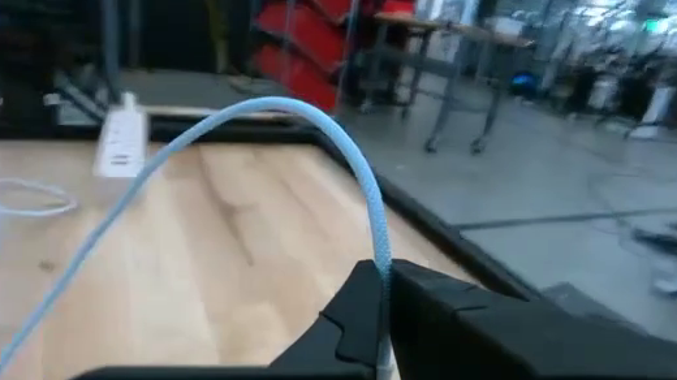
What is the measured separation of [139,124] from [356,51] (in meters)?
3.525

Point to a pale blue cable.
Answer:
[311,112]

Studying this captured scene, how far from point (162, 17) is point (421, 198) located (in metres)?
2.570

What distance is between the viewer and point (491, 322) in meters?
0.059

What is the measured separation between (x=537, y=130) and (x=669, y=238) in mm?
2254

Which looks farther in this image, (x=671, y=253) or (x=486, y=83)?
(x=486, y=83)

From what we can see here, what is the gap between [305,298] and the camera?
0.997ft

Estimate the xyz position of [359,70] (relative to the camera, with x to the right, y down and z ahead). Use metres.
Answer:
(0.194, -1.080, 3.882)

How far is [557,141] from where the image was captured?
424.6cm

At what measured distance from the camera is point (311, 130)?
25.76 inches

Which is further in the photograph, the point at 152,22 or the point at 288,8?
the point at 152,22

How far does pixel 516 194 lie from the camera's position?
2.711m

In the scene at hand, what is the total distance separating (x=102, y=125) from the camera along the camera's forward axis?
1.672 feet

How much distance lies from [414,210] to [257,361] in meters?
0.256

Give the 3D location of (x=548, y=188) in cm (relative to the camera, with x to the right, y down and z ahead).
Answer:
(146.3, -1.2, 293.3)

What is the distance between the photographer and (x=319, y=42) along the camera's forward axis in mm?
2757

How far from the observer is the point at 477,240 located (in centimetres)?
203.0

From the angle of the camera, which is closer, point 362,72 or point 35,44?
point 35,44
